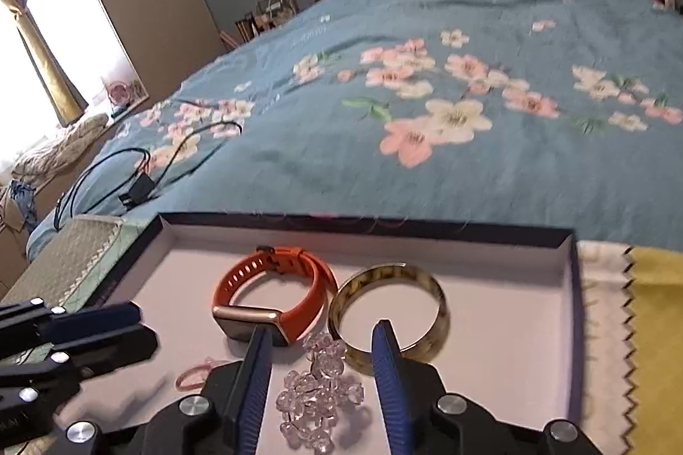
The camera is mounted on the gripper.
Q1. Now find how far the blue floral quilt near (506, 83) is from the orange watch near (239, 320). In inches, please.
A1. 21.4

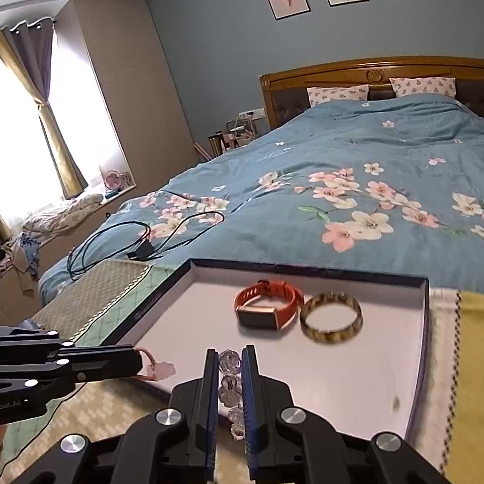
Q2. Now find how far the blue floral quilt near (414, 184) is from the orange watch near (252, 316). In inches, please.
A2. 27.5

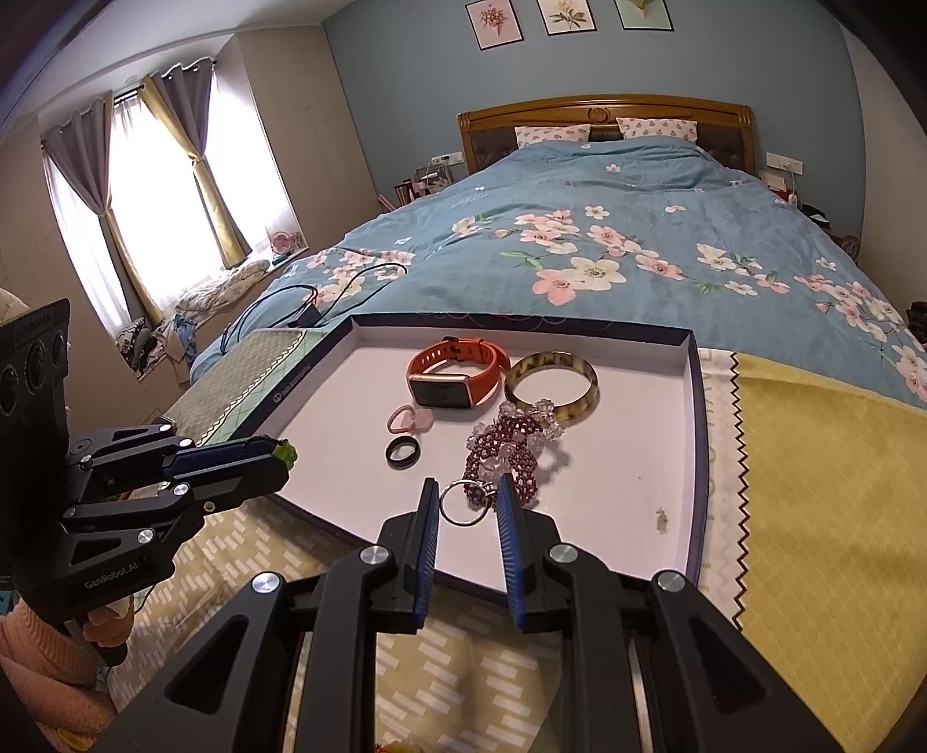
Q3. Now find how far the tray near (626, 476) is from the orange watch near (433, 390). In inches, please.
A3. 5.2

